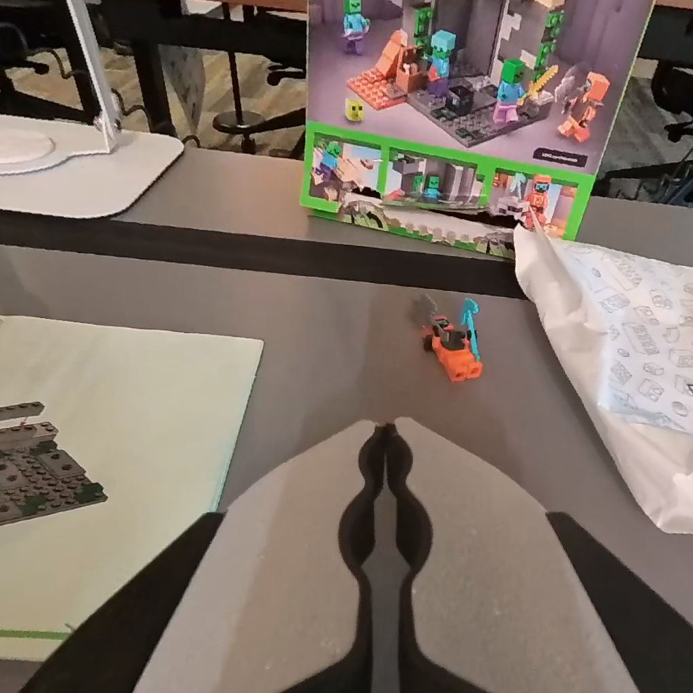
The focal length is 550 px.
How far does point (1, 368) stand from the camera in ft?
0.909

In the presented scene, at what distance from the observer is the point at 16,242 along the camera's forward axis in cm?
38.3

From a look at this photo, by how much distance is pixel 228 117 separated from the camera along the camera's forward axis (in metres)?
2.864

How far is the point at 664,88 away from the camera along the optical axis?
6.962ft

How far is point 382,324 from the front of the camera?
12.80 inches

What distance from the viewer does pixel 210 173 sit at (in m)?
0.489

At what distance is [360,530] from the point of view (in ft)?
0.314
